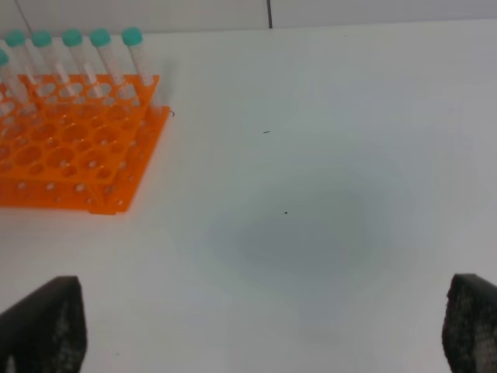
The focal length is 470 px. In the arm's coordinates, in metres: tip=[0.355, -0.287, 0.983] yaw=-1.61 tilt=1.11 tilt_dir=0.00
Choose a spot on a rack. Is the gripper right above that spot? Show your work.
Rack: pixel (71, 155)
Where the gripper would land: below the picture
Gap right in the picture ≈ -0.201 m
Gap up in the picture ≈ 0.291 m
Picture right, in the arm's axes = (cos(yaw), sin(yaw)) = (cos(-1.61), sin(-1.61)) = (-0.039, -0.999)
Picture up, in the arm's axes = (-sin(yaw), cos(yaw)) = (0.999, -0.039)
Move = gap right × picture right + gap up × picture up = -0.201 × (-0.039, -0.999) + 0.291 × (0.999, -0.039) = (0.299, 0.189) m
Goal = tip + move = (0.355, -0.287) + (0.299, 0.189) = (0.654, -0.098) m
Distance to move = √(0.299² + 0.189²) = 0.354 m
Lined up (within 0.02 m)? 0.354 ≥ 0.02, so no
